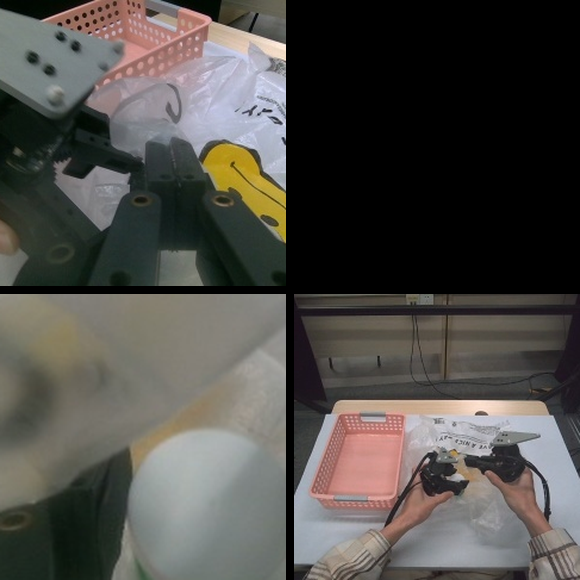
Q: Quick one: how much further out is the point at 266,423 than the point at 250,561? Answer in a sentence.
A: The depth of the point at 266,423 minus the depth of the point at 250,561 comes out to 4 inches.
Q: Quick one: how much further out is the point at 144,331 than the point at 104,529? Answer in a sentence.
A: The depth of the point at 144,331 minus the depth of the point at 104,529 comes out to 3 inches.
Q: What's the camera depth reading for the point at 227,387? Answer in a sentence.
A: From the viewpoint of this photo, the point at 227,387 is 7 inches away.
Q: Let me know the depth of the point at 64,337. Answer in a sentence.
A: The point at 64,337 is at a depth of 7 inches.
Q: What's the straight distance from the point at 64,337 over to the point at 104,529? Answer in a sentence.
A: The straight-line distance between the point at 64,337 and the point at 104,529 is 4 inches.
Q: How far from the camera would you say the point at 95,350 is? Answer in a sentence.
A: The distance from the camera to the point at 95,350 is 7 inches.
Q: The point at 266,423 to the point at 250,561, how far? Answer in a sentence.
A: The point at 250,561 lies at a distance from the point at 266,423 of about 4 inches.
